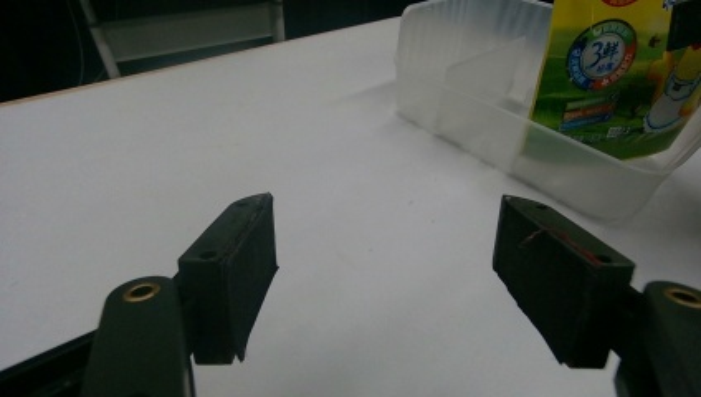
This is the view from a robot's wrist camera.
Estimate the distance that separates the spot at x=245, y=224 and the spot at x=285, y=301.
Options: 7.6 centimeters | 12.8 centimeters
12.8 centimeters
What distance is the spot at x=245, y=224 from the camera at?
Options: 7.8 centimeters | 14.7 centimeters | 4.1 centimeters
7.8 centimeters
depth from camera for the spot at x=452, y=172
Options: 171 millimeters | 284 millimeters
284 millimeters
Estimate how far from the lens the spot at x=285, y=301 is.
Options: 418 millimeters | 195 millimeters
195 millimeters
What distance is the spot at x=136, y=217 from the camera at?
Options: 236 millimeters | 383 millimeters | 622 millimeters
236 millimeters
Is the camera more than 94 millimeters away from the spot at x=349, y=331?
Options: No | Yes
Yes
